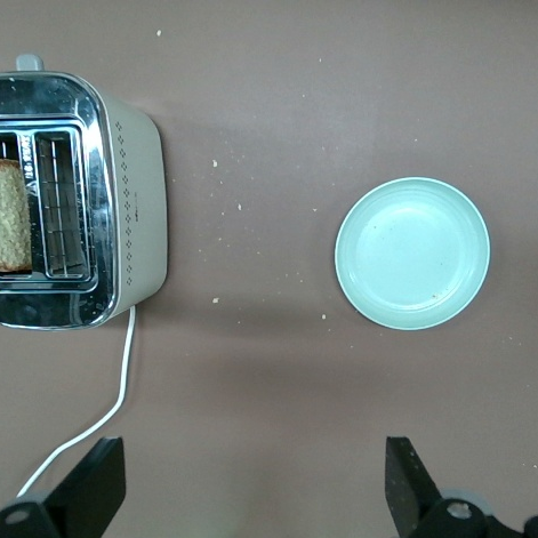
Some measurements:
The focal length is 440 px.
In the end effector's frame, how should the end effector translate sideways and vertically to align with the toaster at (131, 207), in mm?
left by 150 millimeters, up by 111 millimeters
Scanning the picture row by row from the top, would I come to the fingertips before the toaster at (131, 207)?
no
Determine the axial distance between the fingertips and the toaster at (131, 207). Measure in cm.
approx. 30.8 centimeters
